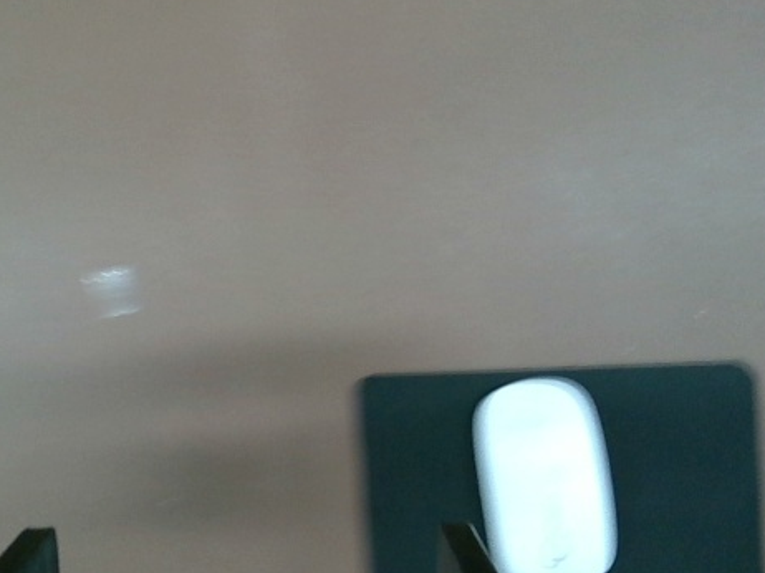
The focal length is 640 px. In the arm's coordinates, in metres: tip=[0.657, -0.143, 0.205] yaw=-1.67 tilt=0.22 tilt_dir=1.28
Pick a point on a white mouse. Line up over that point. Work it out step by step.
White mouse: pixel (545, 489)
Going straight down, the gripper lands at: (352, 383)
Error right in the picture: about 0.104 m
Error up in the picture: about -0.054 m
Picture right, in the arm's axes = (cos(yaw), sin(yaw)) = (cos(-1.67), sin(-1.67)) = (-0.099, -0.995)
Picture up, in the arm's axes = (-sin(yaw), cos(yaw)) = (0.995, -0.099)
Move = error right * picture right + error up * picture up = 0.104 * (-0.099, -0.995) + (-0.054) * (0.995, -0.099) = (-0.064, -0.098) m
Goal = tip + move = (0.657, -0.143) + (-0.064, -0.098) = (0.593, -0.241) m
Distance to move = sqrt((-0.064)^2 + (-0.098)^2) = 0.117 m
Lined up before the move (within 0.02 m)? 0.117 >= 0.02, so no
